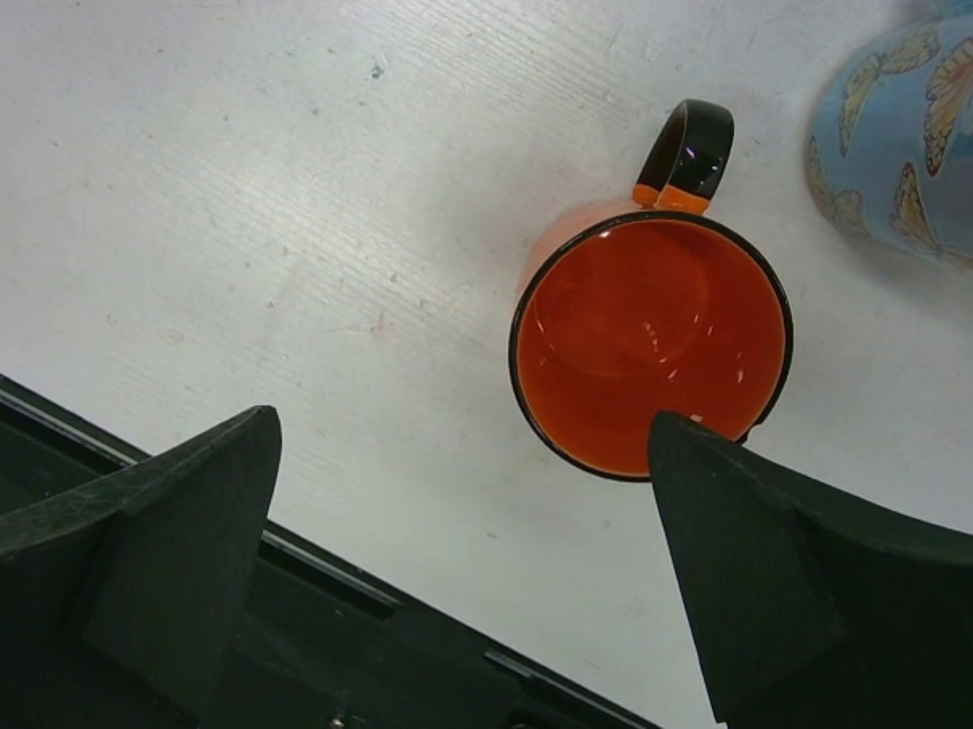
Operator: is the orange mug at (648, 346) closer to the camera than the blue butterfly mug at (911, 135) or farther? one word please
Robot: farther
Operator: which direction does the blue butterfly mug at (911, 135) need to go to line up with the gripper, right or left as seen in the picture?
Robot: left
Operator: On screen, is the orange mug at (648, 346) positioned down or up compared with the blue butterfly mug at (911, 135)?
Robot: down
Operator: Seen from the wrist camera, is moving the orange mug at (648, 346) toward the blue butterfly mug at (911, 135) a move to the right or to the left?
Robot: right
